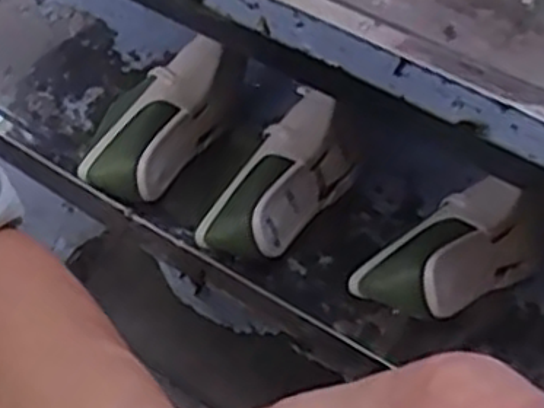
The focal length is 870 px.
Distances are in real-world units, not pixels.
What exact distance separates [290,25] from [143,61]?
41.2 cm

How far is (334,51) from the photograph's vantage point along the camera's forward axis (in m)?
0.55

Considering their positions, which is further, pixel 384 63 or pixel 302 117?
pixel 302 117

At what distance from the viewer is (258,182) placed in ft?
2.55

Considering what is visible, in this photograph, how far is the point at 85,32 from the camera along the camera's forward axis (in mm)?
963

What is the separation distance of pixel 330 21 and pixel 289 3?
0.03 meters

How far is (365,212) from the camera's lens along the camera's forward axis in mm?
848

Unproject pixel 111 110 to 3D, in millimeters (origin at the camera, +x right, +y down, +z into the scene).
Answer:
(-163, -96, 875)

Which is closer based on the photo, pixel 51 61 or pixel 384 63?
pixel 384 63

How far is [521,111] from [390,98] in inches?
3.12

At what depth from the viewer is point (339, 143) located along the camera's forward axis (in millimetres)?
814

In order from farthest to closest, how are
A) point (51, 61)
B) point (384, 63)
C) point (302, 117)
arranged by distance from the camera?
point (51, 61), point (302, 117), point (384, 63)

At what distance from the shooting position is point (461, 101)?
1.742ft

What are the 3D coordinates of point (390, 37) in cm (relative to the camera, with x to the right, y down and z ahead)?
(7.0, -10.2, 55.0)

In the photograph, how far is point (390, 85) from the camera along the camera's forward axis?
0.55 meters

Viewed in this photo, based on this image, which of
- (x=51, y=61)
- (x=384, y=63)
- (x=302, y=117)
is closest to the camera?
(x=384, y=63)

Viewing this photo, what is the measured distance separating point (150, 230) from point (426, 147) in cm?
25.1

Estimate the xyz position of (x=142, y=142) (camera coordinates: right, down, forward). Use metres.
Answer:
(-0.121, -0.058, 0.801)

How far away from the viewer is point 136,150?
2.613ft

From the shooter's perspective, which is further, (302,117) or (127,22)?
(127,22)

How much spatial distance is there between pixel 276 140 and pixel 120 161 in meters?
0.14

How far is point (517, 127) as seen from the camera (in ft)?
1.71

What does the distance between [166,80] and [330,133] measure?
16.8 centimetres
